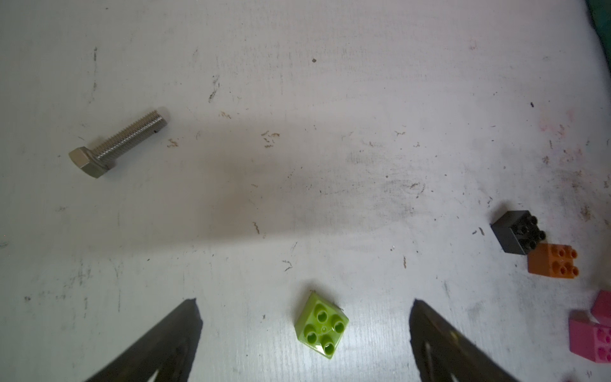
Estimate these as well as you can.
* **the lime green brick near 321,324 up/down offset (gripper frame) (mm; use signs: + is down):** 75
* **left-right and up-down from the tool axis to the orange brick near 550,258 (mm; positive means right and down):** [255, 69]
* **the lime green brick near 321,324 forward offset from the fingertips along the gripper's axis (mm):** 43
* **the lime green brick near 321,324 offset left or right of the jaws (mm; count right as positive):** 13
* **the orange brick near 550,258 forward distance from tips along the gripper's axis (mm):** 104
